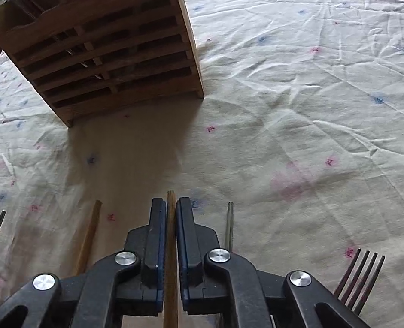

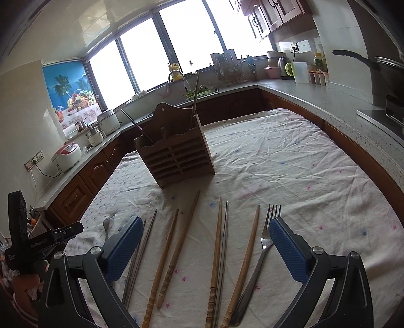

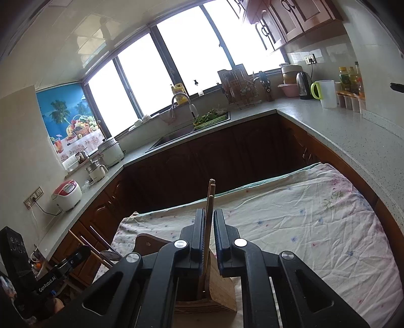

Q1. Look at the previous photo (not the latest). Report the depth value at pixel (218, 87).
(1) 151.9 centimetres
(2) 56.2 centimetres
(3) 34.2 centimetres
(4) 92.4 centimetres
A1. (1)

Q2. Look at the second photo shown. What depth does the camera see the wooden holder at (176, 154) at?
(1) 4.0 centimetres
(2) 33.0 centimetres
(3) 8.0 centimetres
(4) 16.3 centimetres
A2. (2)

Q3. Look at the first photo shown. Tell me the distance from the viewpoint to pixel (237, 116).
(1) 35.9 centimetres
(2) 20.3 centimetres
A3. (2)

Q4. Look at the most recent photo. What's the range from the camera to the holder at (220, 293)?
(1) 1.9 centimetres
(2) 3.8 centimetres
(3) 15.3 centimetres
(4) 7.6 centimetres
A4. (3)

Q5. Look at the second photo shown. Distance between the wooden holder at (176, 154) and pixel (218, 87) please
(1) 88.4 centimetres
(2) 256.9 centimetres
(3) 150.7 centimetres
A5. (3)

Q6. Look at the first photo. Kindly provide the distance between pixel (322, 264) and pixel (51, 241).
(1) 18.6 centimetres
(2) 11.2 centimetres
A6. (1)

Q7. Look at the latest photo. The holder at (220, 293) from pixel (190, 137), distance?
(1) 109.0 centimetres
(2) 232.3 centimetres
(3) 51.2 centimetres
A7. (1)

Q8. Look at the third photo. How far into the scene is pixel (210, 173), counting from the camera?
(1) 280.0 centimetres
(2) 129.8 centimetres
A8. (2)

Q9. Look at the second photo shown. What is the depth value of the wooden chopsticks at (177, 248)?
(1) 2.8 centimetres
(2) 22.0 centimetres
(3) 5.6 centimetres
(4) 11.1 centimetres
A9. (2)

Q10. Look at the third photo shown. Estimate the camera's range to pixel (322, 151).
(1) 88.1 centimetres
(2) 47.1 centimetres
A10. (2)

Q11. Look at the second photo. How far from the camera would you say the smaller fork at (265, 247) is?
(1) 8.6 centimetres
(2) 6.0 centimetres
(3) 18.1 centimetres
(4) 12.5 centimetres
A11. (3)

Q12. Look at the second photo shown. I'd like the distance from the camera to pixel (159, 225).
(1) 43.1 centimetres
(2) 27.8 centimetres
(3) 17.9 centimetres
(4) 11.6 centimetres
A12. (2)

